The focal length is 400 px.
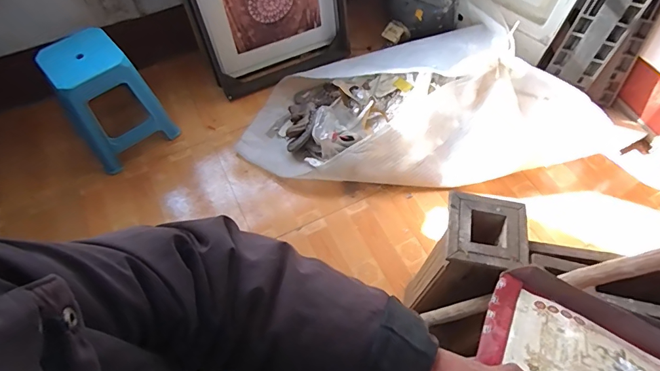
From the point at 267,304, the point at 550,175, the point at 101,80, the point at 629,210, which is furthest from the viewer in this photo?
the point at 550,175

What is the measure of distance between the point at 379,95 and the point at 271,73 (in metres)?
0.617

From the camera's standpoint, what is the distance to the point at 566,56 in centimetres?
182.4

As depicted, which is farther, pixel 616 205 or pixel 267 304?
pixel 616 205

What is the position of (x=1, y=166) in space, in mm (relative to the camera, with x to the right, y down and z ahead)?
(-1465, -85, 1781)

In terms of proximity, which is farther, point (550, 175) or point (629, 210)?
point (550, 175)

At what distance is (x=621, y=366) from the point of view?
520 mm

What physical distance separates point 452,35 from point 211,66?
124.6 cm

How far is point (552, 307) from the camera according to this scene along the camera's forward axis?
0.599 m

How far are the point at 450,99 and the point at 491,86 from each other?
7.62 inches

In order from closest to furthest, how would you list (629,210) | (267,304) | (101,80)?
1. (267,304)
2. (101,80)
3. (629,210)

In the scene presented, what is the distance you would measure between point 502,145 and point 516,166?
11.6 centimetres

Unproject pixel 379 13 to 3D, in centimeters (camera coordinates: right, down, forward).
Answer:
(28.0, -96.9, 225.6)

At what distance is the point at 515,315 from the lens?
58.2cm

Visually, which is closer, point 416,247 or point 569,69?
point 416,247

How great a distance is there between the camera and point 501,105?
176.4 centimetres

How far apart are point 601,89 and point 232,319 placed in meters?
2.155

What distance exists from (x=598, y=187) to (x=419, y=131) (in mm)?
1199

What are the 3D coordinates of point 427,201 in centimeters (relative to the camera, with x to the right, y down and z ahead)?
(42.5, 6.9, 176.5)

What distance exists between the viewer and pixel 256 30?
199.5 cm

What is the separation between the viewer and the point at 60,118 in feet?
5.984

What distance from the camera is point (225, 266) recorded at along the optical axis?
36.5 centimetres

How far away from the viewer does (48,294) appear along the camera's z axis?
0.194 m
